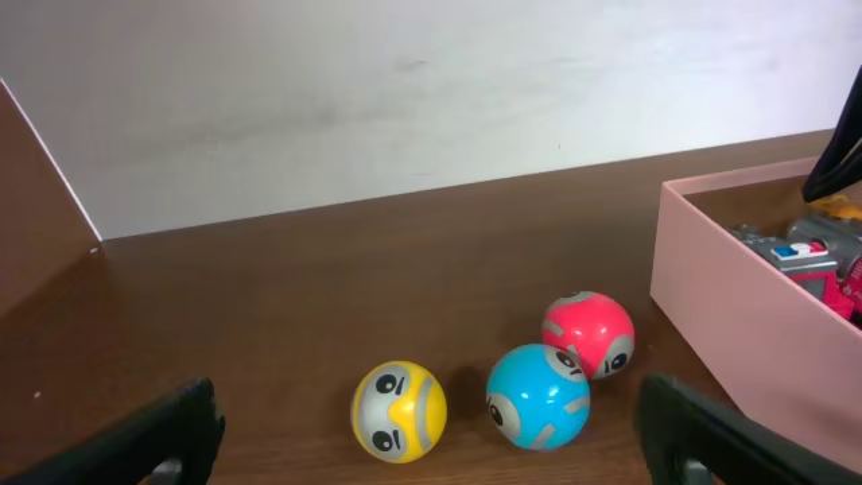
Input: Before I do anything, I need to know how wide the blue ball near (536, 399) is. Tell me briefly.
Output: Probably around 5.6 cm.
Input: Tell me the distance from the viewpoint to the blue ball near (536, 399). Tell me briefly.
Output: 23.3 cm or so.
